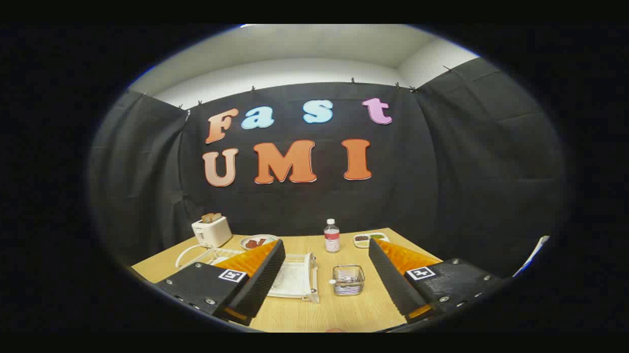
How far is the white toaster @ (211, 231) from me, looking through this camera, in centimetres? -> 62.8 cm
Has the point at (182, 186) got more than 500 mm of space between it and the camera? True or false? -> true
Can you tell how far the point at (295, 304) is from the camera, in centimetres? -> 30.3 cm
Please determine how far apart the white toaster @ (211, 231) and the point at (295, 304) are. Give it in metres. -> 0.551 m
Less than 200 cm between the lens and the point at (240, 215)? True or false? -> true
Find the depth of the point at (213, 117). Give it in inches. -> 36.4 in
